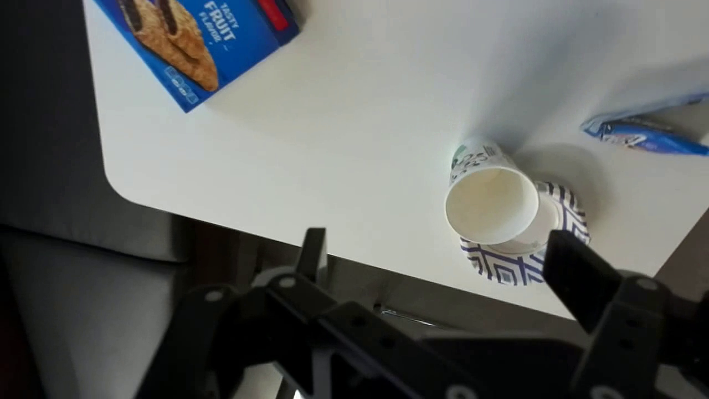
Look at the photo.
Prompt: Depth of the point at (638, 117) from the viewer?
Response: Approx. 43 cm

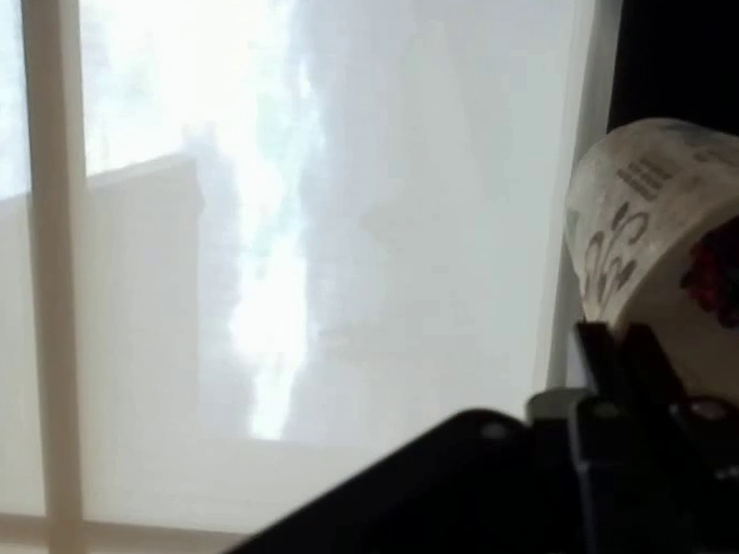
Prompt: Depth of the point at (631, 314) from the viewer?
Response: Approx. 16 cm

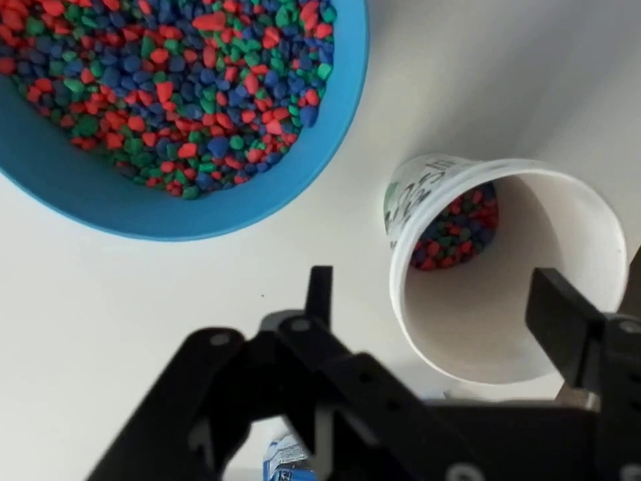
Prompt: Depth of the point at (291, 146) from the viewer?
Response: Approx. 25 cm

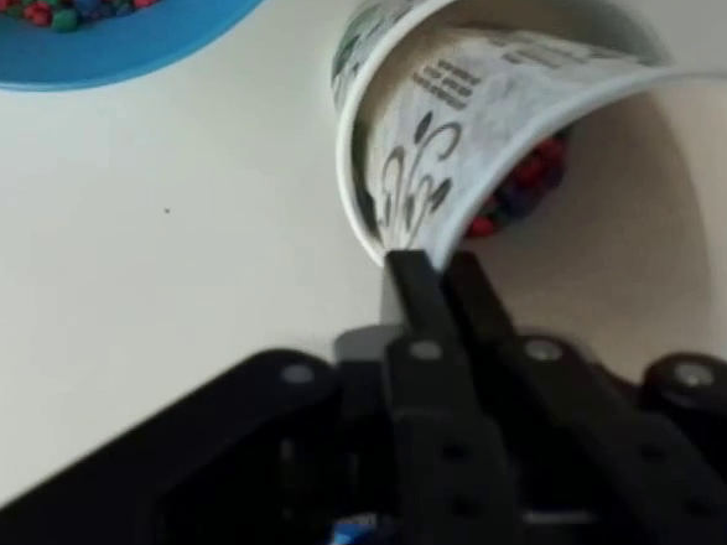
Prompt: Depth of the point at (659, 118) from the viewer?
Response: Approx. 23 cm

